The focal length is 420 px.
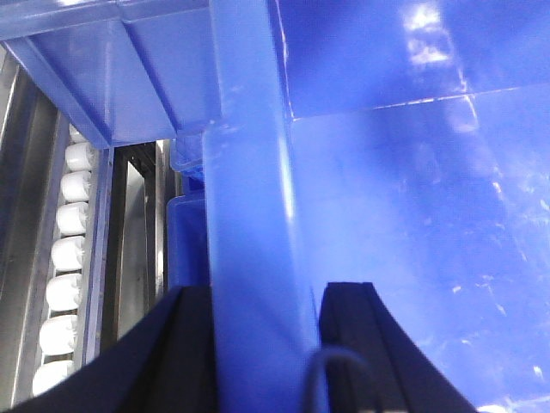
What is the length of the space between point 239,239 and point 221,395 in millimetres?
33

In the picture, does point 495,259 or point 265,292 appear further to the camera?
point 495,259

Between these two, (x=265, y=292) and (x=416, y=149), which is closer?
(x=265, y=292)

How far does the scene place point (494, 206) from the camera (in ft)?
0.928

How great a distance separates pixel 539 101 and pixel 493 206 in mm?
93

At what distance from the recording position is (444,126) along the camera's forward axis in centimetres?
30.4

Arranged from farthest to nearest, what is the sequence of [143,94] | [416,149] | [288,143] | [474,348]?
[143,94] → [416,149] → [474,348] → [288,143]

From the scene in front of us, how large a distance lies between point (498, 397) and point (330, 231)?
0.441 feet

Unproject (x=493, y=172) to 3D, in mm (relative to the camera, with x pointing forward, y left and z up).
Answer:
(292, -157, 10)

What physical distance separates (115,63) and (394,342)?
1.083 ft

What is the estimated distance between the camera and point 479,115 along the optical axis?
307 mm

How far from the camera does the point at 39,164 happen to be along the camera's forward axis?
48.7 cm

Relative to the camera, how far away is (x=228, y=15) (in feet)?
0.471

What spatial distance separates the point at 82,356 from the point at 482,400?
306mm

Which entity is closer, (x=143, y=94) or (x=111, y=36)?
(x=111, y=36)

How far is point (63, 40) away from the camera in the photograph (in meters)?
0.322

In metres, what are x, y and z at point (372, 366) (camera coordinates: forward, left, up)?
(0.077, -0.020, -0.032)

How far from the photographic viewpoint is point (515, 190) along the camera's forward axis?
288mm

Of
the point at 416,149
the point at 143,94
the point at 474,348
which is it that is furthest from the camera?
the point at 143,94

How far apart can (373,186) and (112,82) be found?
0.782 ft

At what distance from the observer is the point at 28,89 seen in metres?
0.519

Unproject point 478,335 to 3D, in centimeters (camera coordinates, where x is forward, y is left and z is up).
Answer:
(25.5, -12.8, -8.9)

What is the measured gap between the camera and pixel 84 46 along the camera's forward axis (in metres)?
0.329
